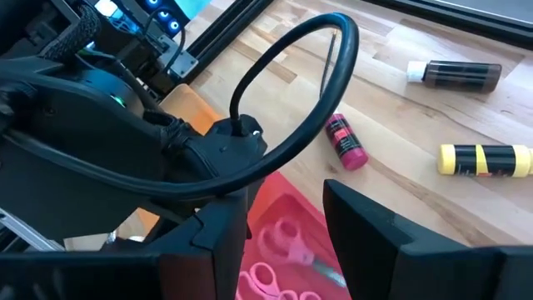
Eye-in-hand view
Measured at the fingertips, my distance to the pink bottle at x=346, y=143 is two hundred fifty-seven millimetres.
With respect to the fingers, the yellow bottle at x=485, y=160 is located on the right.
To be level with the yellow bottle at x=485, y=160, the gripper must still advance one hundred sixty-two millimetres.
